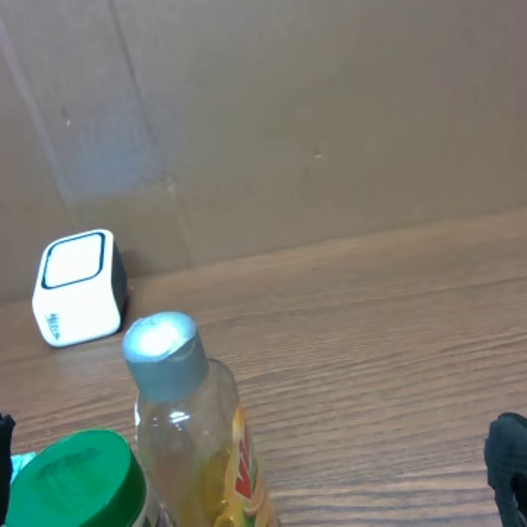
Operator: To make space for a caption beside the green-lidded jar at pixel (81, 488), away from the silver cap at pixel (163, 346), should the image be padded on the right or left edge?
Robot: Left
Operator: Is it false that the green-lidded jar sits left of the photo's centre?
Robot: No
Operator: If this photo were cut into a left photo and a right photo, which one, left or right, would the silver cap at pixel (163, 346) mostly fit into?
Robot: Left
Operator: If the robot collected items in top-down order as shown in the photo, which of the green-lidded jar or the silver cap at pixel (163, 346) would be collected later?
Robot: The green-lidded jar
